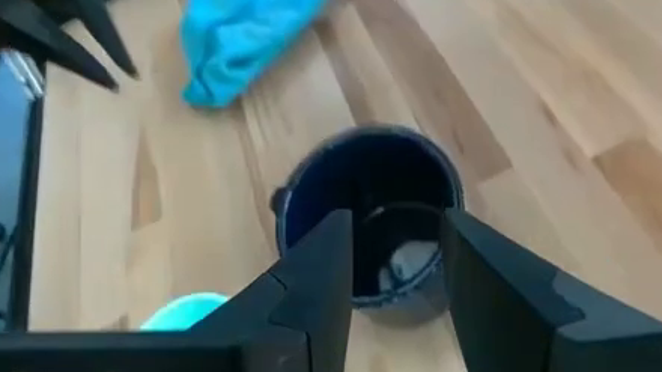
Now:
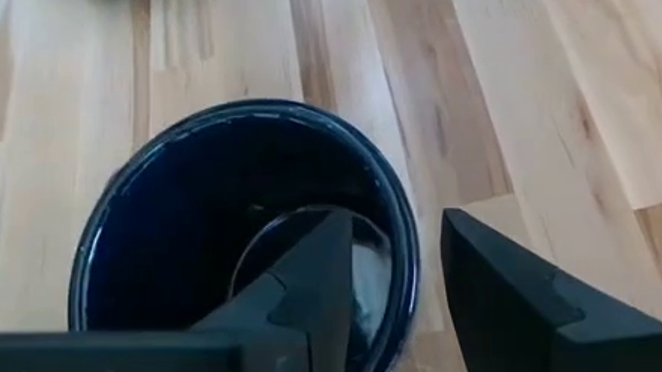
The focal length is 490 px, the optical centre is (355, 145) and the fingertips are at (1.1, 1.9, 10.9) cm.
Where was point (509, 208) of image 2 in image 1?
[513, 177]
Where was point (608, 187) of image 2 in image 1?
[574, 152]
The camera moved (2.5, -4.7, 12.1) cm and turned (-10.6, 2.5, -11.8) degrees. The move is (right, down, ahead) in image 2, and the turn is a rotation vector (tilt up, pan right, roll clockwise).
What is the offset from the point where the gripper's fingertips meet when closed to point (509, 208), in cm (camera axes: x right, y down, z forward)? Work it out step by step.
In image 1: (513, 177)
Lens distortion: small
With the camera's turn undone = (513, 177) rotated by (10.6, -2.5, 11.8) degrees = (489, 116)
Disparity in y = 116 − 208 = -92 px
Pixels from centre = 116 − 145 = -29 px
Depth = (focal length × move down − pixels from centre × move ahead) ÷ disparity = (490 × (-4.7) − (-29) × 12.1) ÷ (-92) = (-2303 − (-350.9)) ÷ (-92) = -1952.1 ÷ (-92) = 21.2 cm
Right of the camera = (x − centre x) × depth ÷ focal length = (509 − 355) × 21.2 ÷ 490 = 6.7 cm
Down from the camera = (y − centre y) × depth ÷ focal length = (208 − 145) × 21.2 ÷ 490 = 2.7 cm
Offset = (right, down, depth) − fingertips = (6.7, 2.7, 21.2) − (1.1, 1.9, 10.9) = (5.6, 0.8, 10.3) cm
Would closing now pinch that exact spot? no
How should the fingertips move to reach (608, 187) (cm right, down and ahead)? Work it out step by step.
In image 1: (574, 152)
Lens distortion: small
With the camera's turn undone = (574, 152) rotated by (10.6, -2.5, 11.8) degrees = (553, 104)
Disparity in y = 104 − 187 = -83 px
Pixels from centre = 104 − 145 = -41 px
Depth = (focal length × move down − pixels from centre × move ahead) ÷ disparity = (490 × (-4.7) − (-41) × 12.1) ÷ (-83) = (-2303 − (-496.1)) ÷ (-83) = -1806.9 ÷ (-83) = 21.8 cm
Right of the camera = (x − centre x) × depth ÷ focal length = (608 − 355) × 21.8 ÷ 490 = 11.3 cm
Down from the camera = (y − centre y) × depth ÷ focal length = (187 − 145) × 21.8 ÷ 490 = 1.9 cm
Offset = (right, down, depth) − fingertips = (11.3, 1.9, 21.8) − (1.1, 1.9, 10.9) = (10.2, 0.0, 10.9) cm
Would closing now pinch that exact spot? no
